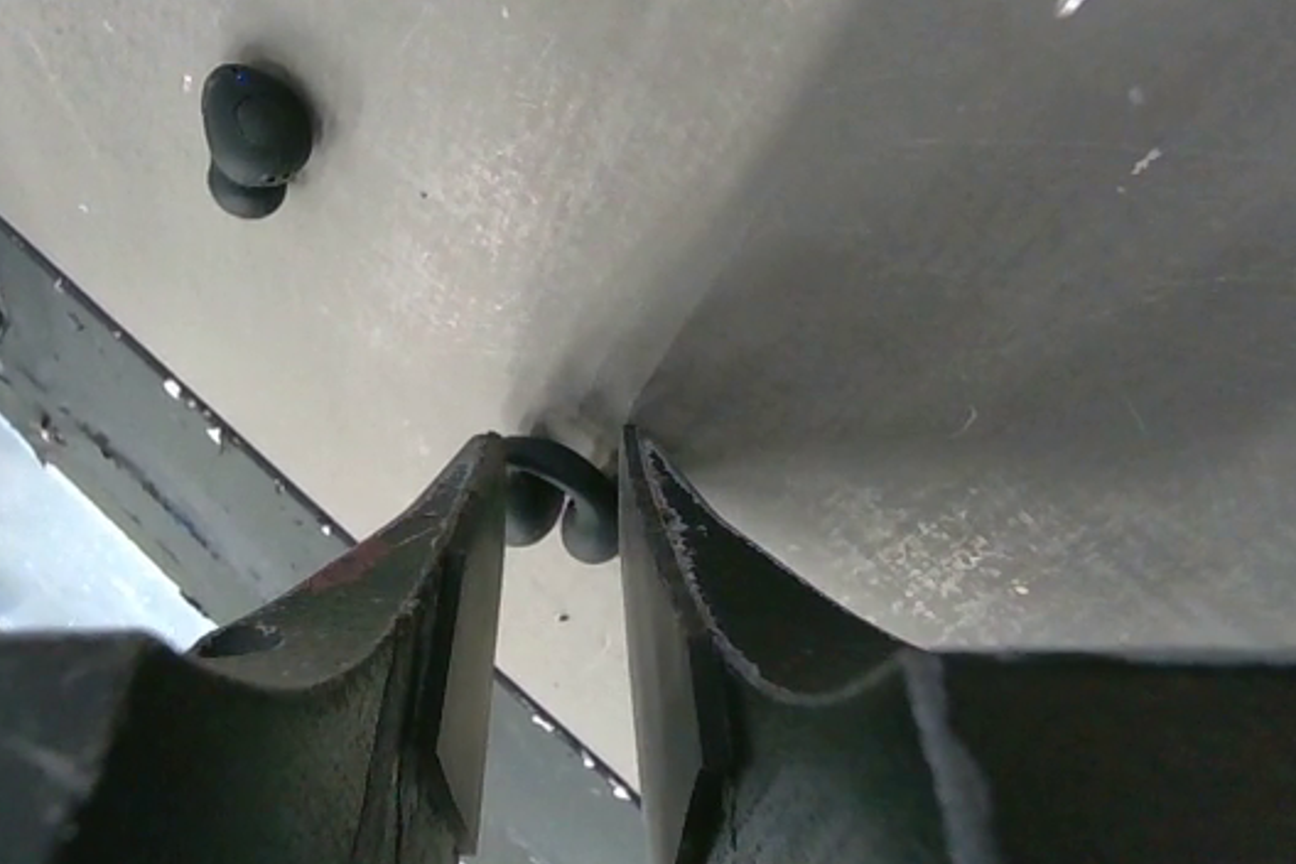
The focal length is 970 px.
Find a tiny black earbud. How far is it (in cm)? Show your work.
Position in the image: (258, 126)
Edge pixels: (207, 141), (312, 141)
Size in pixels = 312 - 207 = 105 px
True size ≈ 1.6 cm
Distance from the camera = focal length * true size / size in pixels = 970 * 1.6 / 105 = 14.8 cm
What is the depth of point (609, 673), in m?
0.195
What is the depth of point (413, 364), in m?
0.175
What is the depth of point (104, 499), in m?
0.322
